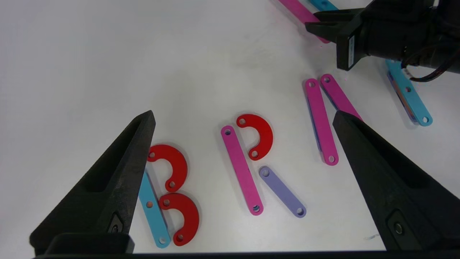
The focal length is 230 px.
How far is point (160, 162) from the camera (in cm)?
33.2
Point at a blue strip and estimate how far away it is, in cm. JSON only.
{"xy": [159, 228], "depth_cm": 30.8}
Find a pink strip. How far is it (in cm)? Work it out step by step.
Pixel: (227, 132)
Opposite edges: (225, 126), (258, 214)
Span in the image = sqrt((258 - 225)^2 + (214 - 126)^2) = 94 px
True span: about 13.1 cm
Depth = focal length * true span / span in the image = 230 * 13.1 / 94 = 32.1 cm
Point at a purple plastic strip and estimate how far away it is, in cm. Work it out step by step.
Pixel: (285, 194)
Opposite edges: (261, 167), (304, 216)
Span in the image = sqrt((304 - 261)^2 + (216 - 167)^2) = 65 px
True span: about 9.1 cm
Depth = focal length * true span / span in the image = 230 * 9.1 / 65 = 32.2 cm
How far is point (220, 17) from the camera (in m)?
0.370
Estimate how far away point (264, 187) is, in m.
0.331
